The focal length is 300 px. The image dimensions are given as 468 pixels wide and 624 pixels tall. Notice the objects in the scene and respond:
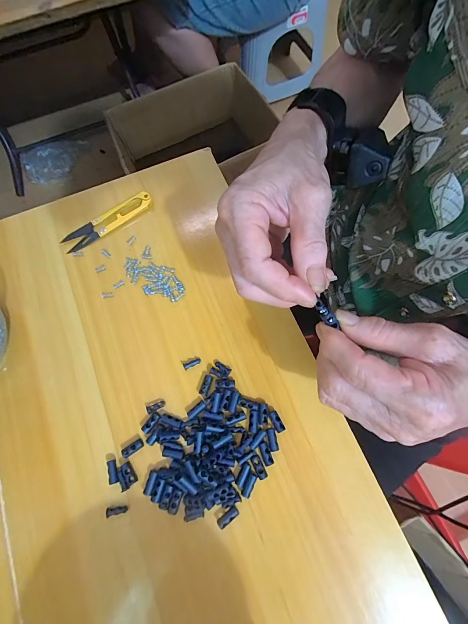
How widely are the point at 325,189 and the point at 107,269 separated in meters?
0.234

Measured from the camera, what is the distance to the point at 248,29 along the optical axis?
29.20 inches

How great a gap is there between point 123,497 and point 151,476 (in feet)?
0.093

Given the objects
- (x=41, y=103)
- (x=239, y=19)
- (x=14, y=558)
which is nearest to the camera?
(x=14, y=558)

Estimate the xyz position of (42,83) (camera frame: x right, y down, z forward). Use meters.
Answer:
(-0.613, -0.733, 0.951)

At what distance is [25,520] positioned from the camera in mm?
247

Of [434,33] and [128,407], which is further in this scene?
[128,407]

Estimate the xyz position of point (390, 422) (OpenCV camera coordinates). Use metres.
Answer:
(0.088, 0.062, 0.168)

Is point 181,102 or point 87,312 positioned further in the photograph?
point 181,102

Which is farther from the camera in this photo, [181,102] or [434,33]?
[181,102]

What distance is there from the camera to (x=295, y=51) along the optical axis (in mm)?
1105

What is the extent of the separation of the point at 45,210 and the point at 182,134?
60.6 centimetres

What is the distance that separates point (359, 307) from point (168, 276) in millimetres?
209

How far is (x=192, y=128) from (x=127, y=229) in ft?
2.086

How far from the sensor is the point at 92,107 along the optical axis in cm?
117.5

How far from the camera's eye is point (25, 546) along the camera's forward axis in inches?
9.53

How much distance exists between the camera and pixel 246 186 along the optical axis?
18.0 centimetres

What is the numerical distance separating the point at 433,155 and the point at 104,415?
0.327m

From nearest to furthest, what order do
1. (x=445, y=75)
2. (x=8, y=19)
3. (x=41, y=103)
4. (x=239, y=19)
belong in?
(x=445, y=75), (x=8, y=19), (x=239, y=19), (x=41, y=103)

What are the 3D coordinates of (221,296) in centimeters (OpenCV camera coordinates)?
(-1.3, -1.5, 30.1)

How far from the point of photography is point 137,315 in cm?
29.6

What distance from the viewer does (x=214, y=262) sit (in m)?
0.315

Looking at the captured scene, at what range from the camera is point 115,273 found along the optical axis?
0.313m
